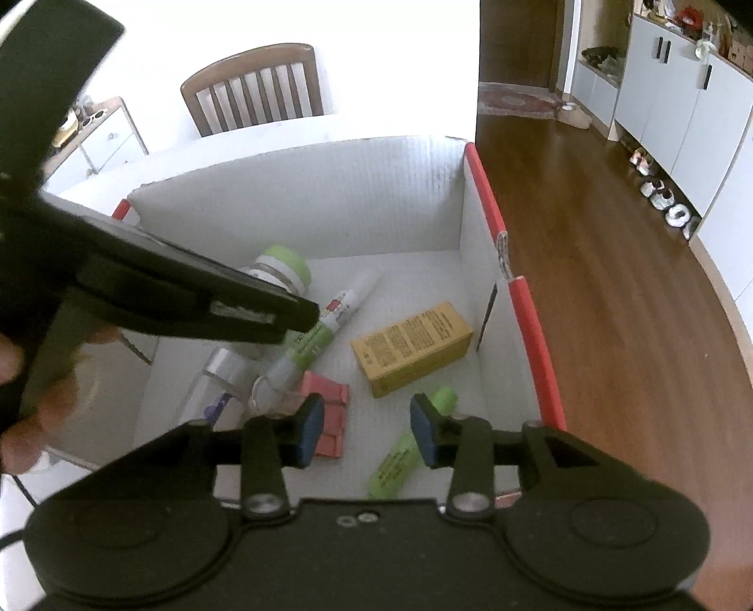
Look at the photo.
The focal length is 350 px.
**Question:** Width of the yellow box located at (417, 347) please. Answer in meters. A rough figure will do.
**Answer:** 0.04 meters

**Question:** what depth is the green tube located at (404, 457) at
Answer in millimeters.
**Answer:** 196 millimeters

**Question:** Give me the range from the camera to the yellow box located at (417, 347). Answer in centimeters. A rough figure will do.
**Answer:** 21 centimeters

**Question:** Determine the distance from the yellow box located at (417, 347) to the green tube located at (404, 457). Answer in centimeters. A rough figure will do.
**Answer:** 7 centimeters

